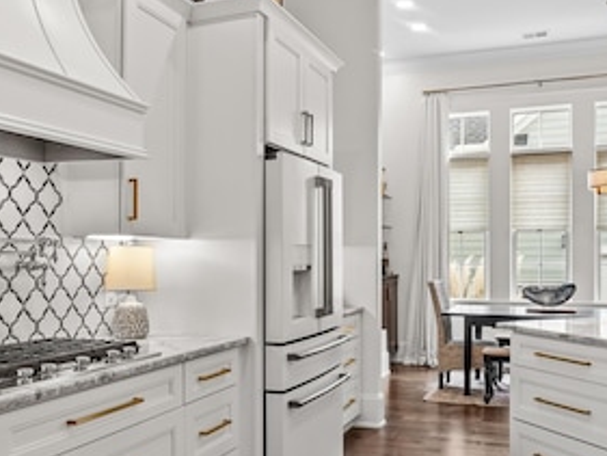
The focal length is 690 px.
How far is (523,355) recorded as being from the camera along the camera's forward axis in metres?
3.31

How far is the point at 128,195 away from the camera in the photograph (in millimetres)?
2896

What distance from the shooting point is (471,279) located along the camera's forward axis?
7678mm

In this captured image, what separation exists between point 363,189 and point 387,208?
2.92m

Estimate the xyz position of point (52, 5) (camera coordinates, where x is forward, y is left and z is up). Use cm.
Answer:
(230, 82, 73)

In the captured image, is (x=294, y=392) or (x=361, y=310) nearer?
(x=294, y=392)

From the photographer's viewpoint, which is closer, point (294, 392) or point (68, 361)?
point (68, 361)

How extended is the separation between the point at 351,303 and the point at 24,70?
3.37 meters

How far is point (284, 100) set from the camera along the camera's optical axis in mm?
3377

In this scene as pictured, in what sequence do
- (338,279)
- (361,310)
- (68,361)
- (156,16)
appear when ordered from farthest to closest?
(361,310) → (338,279) → (156,16) → (68,361)

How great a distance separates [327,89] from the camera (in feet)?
13.1

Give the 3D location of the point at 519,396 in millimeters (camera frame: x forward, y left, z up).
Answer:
(3353, -1072, -834)

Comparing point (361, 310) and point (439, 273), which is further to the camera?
point (439, 273)

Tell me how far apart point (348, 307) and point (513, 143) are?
143 inches

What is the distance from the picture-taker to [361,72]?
16.4 ft

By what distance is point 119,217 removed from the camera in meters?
2.88

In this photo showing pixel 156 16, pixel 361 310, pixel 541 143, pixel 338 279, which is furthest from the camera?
pixel 541 143

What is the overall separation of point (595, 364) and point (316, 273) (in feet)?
4.47

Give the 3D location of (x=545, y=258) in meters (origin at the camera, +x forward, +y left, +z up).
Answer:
(7.42, -2.65, -0.33)

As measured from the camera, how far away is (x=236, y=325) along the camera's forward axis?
3.10 meters

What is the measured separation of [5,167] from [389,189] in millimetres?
5726

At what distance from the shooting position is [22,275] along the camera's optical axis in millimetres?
2674

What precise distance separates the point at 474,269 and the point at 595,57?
8.49ft
